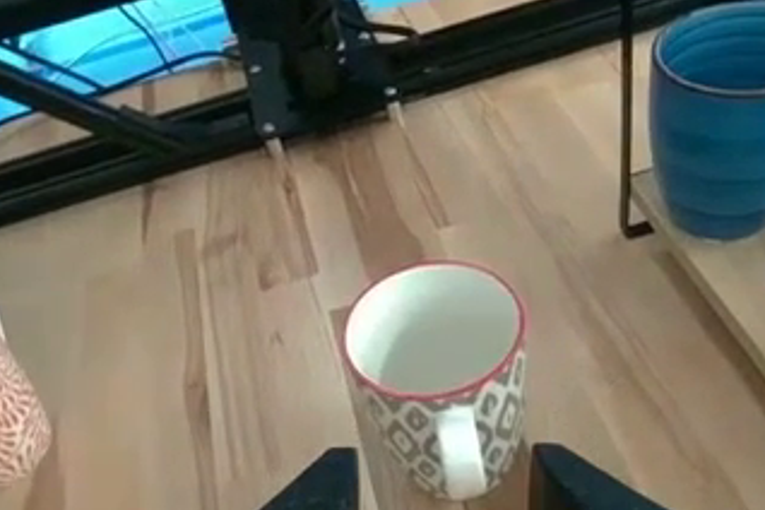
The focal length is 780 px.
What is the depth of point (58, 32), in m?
0.916
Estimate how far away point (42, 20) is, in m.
0.897
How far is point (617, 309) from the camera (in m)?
0.481
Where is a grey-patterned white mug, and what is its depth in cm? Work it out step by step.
Position in the image: (436, 321)
Edges: (435, 263), (435, 494)
Apparent span = 494 - 263 = 231 px
Actual span ≈ 11.6 cm
Distance from the camera = focal length · actual span / apparent span = 780 · 11.6 / 231 = 39.2 cm
